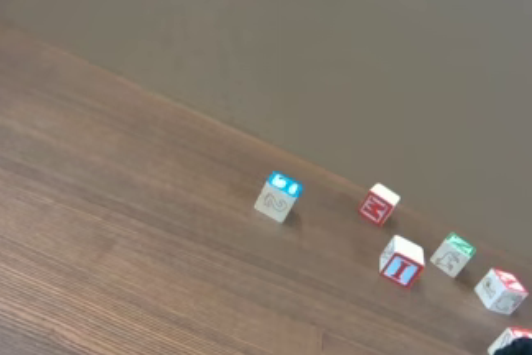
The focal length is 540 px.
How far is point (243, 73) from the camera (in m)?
0.600
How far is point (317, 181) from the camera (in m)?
0.600
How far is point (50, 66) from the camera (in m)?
0.569
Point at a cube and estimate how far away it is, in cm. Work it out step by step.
Position in the image: (499, 290)
Edge pixels: (486, 308), (513, 277)
Span in pixels = √((513 - 486)² + (308 - 277)²) = 41 px
Actual span ≈ 4.0 cm
Depth = focal length · actual span / span in pixels = 540 · 4.0 / 41 = 52.7 cm
